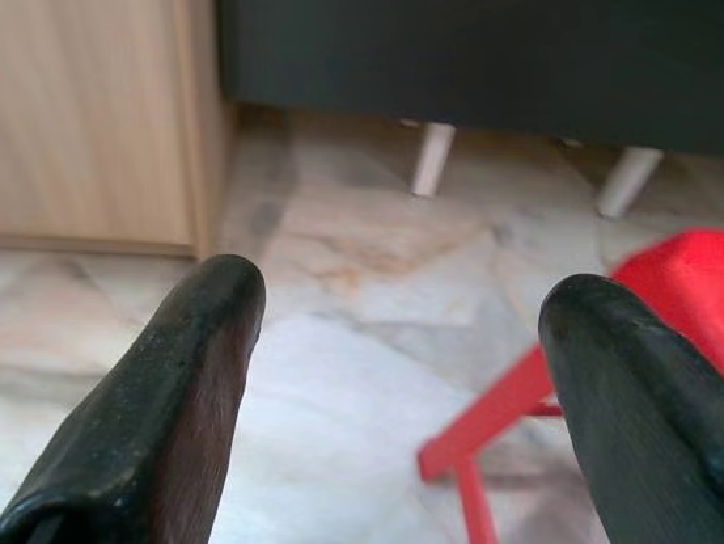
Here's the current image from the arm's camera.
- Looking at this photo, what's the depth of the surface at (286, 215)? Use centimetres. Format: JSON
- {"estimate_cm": 90.9}
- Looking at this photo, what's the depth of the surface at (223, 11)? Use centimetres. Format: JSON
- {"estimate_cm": 65.1}
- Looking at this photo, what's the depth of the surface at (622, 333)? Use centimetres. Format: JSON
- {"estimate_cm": 7.7}
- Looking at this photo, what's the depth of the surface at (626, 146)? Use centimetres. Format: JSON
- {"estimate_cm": 84.8}
